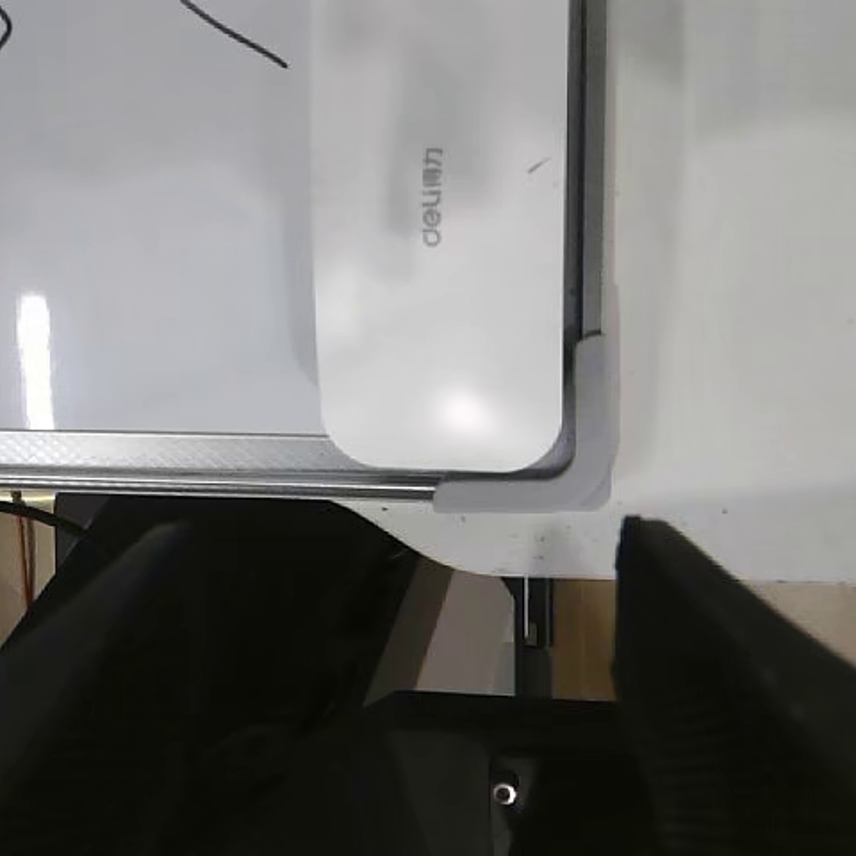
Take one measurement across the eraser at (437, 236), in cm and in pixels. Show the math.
True size ≈ 6.0 cm
Edge pixels: (314, 236), (562, 236)
Apparent size = 562 - 314 = 248 px
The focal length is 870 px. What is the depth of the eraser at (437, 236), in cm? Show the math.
Depth = focal length * true size / apparent size = 870 * 6.0 / 248 = 21.0 cm
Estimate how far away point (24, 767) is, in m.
0.070
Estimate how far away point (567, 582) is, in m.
0.270
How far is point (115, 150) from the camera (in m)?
0.255
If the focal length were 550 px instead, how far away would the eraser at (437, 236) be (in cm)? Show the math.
Depth = focal length * true size / apparent size = 550 * 6.0 / 248 = 13.3 cm
